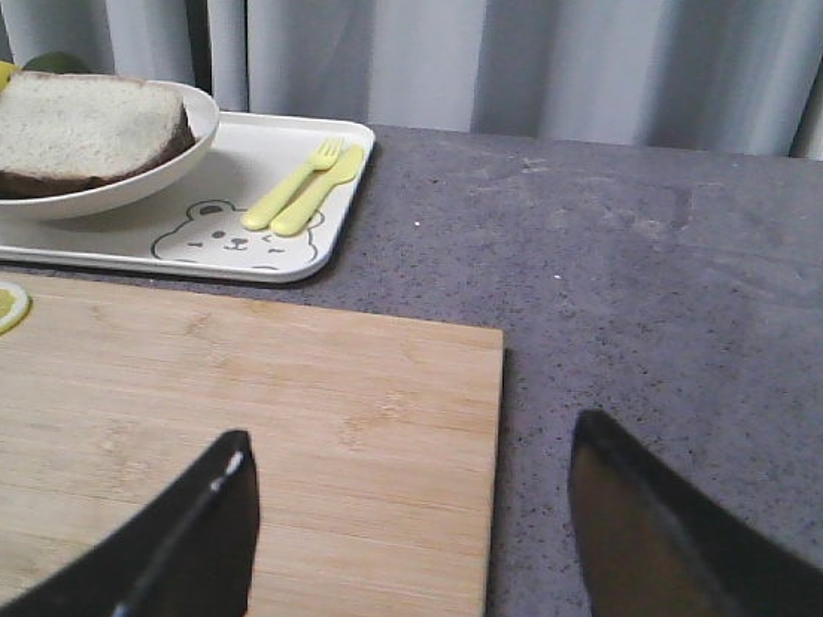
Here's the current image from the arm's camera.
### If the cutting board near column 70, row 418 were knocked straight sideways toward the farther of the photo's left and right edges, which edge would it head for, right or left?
Right

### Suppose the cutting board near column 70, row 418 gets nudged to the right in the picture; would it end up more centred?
Yes

